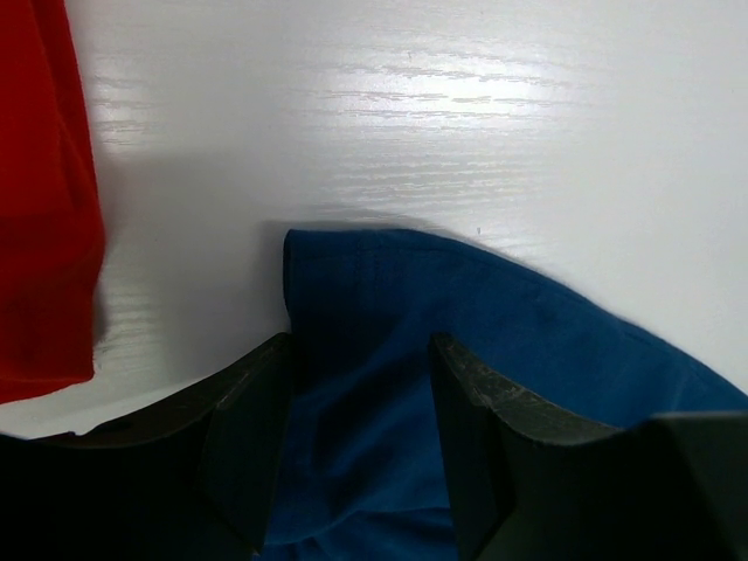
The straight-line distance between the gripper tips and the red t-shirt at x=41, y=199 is 91 mm.
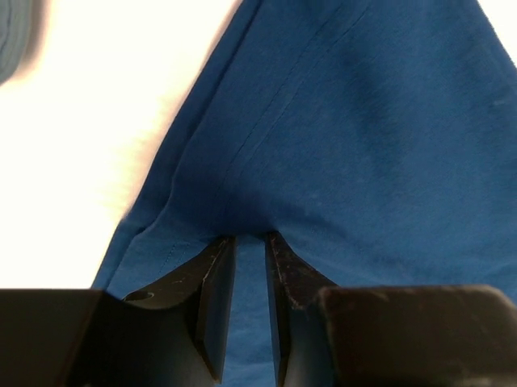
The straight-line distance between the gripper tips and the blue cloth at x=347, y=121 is 67 mm.
